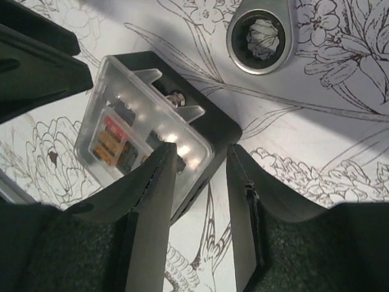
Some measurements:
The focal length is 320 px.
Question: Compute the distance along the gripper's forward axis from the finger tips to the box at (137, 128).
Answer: 29 millimetres

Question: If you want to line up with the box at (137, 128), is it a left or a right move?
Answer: Left

